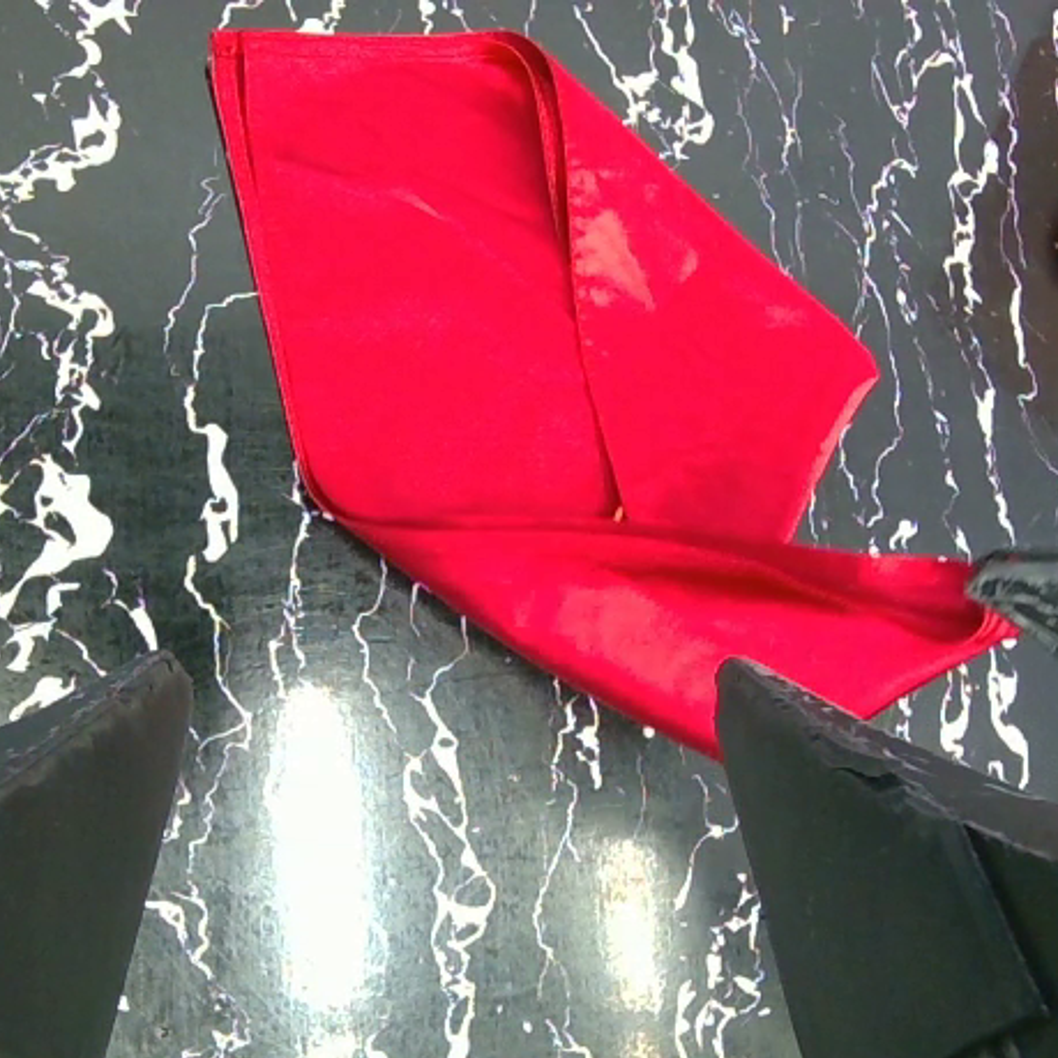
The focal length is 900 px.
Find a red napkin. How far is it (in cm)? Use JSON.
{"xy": [561, 393], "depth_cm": 40.1}
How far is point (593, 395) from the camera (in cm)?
40.5
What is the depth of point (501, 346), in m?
0.393
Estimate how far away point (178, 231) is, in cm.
34.9
